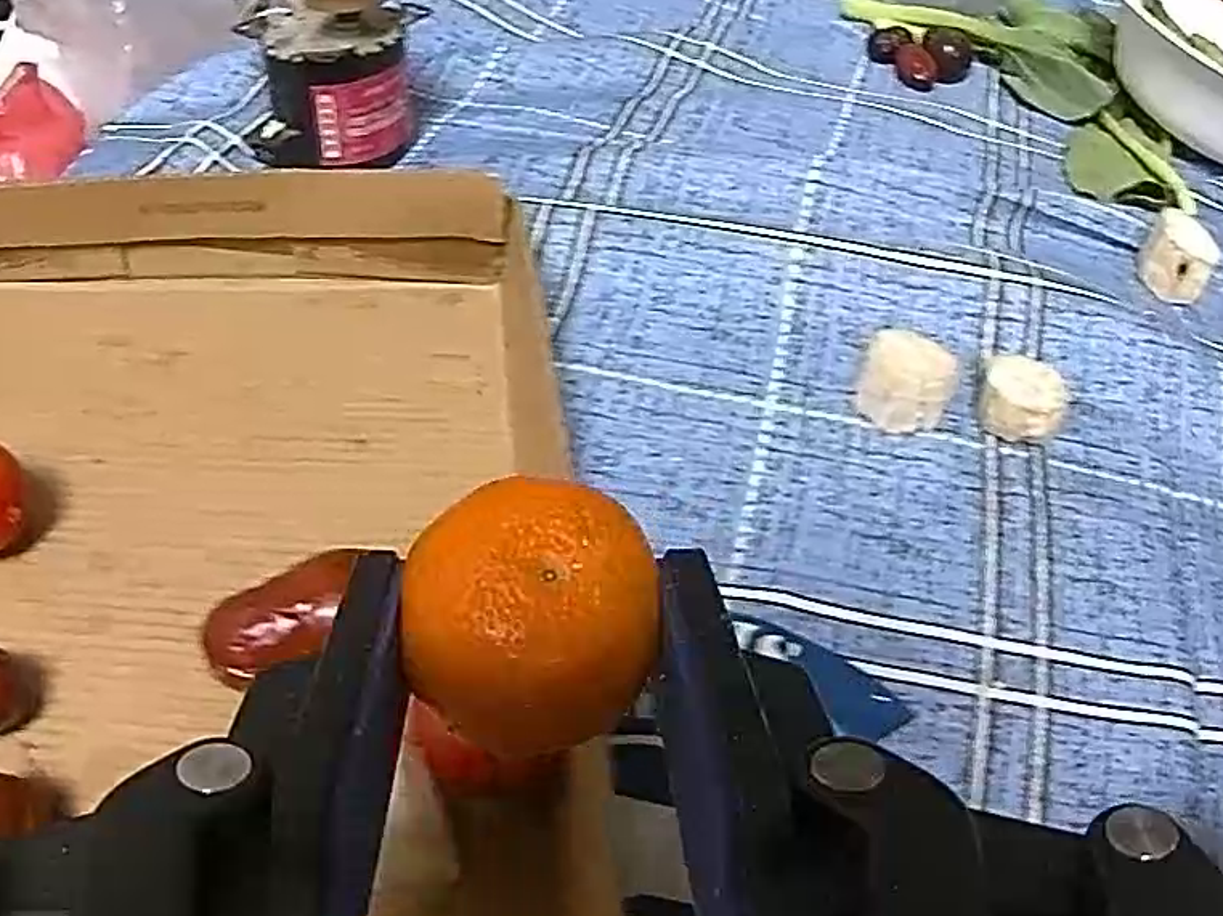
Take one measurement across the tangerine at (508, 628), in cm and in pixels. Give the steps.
True span ≈ 2.9 cm
Edges: (402, 632), (658, 624)
Span in pixels = √((658 − 402)² + (632 − 624)²) = 256 px
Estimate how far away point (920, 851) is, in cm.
6.6
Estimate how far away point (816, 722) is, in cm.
8.6
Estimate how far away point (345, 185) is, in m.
0.30
